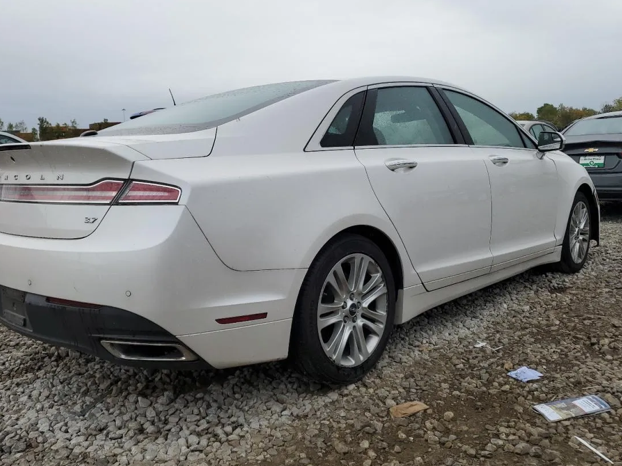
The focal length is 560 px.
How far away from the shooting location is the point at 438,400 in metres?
2.65

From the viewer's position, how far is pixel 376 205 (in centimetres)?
276

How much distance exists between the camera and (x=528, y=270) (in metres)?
4.99

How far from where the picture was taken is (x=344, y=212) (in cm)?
258

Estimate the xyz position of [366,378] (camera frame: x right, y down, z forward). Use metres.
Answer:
(0.28, 0.74, 2.87)

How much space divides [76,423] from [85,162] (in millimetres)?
1179

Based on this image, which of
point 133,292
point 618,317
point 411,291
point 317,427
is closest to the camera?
point 133,292

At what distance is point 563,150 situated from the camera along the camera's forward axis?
777 centimetres

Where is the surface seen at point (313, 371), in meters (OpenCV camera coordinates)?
(0.01, 0.63, 2.56)

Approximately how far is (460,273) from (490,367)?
593 mm

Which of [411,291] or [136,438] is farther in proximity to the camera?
[411,291]

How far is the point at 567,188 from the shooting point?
455 cm

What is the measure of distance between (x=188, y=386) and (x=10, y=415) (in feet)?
2.68

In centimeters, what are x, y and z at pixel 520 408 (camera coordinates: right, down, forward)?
(94, 79, 255)

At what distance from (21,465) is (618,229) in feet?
22.7

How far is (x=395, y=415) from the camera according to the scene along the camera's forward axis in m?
2.52

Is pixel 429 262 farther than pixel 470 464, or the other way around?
pixel 429 262

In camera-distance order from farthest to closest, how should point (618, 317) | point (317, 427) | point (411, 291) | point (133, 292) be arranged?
point (618, 317) > point (411, 291) > point (317, 427) > point (133, 292)

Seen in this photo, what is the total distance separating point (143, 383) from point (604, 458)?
210cm

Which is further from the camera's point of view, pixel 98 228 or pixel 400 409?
pixel 400 409

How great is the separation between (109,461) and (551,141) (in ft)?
12.3

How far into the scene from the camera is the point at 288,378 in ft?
9.45

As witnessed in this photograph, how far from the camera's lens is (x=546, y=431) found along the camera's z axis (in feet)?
7.70
